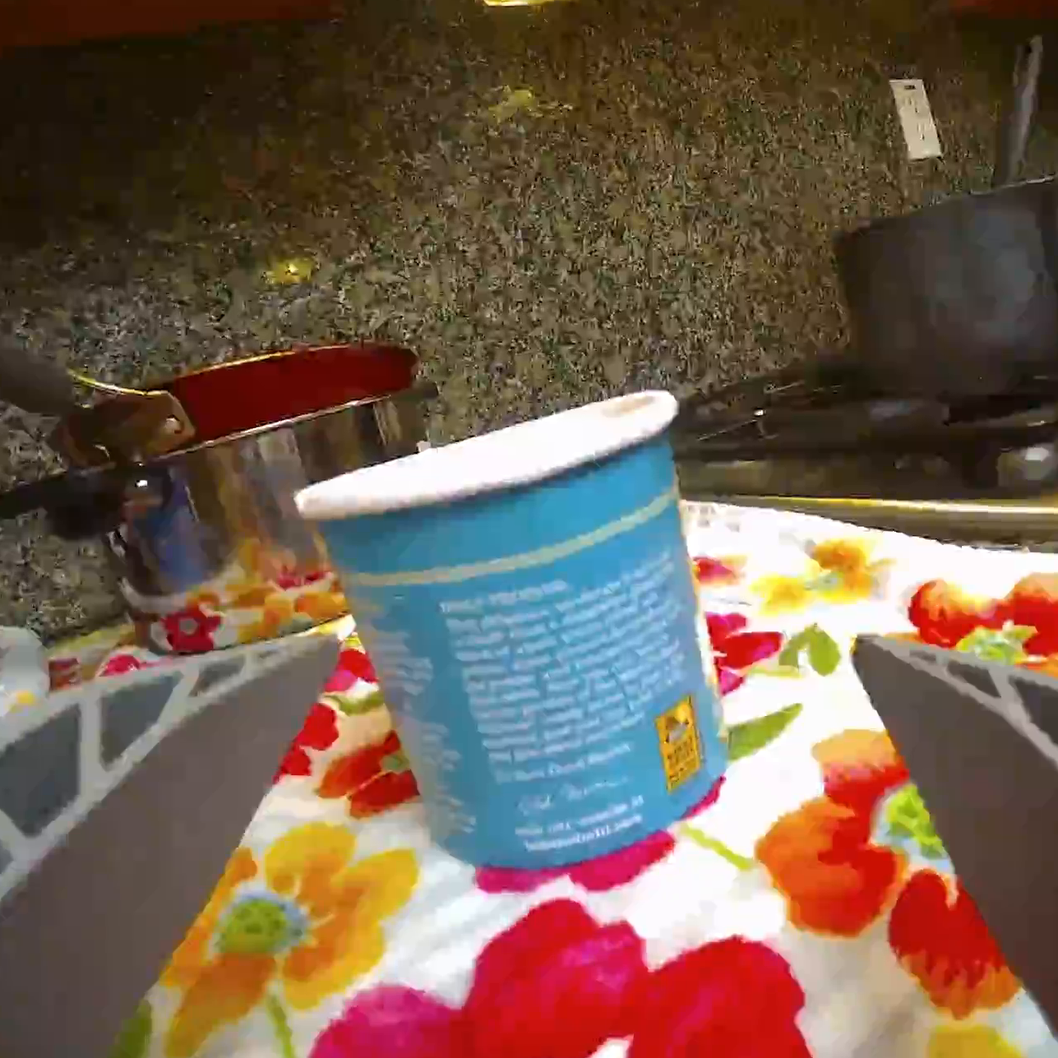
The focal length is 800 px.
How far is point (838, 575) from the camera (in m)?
0.271
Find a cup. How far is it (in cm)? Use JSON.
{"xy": [533, 639], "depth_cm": 14.5}
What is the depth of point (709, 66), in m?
0.892
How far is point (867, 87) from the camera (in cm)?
102.1
